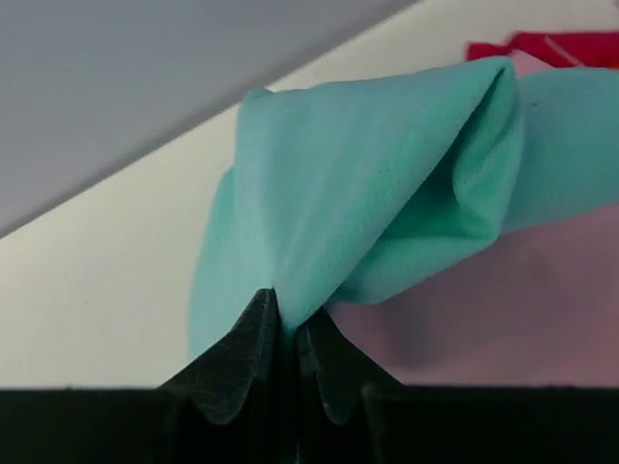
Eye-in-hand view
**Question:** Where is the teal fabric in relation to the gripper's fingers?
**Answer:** The teal fabric is pinched between the tips of the gripper's fingers.

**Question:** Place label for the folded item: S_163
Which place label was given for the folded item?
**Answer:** S_163

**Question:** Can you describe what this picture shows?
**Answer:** A dark gripper is pinching a teal cloth above a pale surface, with pink and red material off to the right.

**Question:** Depth to the point near <561, 296>, please. Use a full sentence.
**Answer:** In camera coordinates, the point near <561, 296> has a depth of 315 mm.

**Question:** Which is farther from the spot the photo was taken from, pixel <478, 296> or pixel <308, 243>? Use a full sentence.
**Answer:** Of the pair pixel <478, 296> and pixel <308, 243>, the one farther out is pixel <478, 296>.

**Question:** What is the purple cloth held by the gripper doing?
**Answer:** The held cloth is teal, not purple.

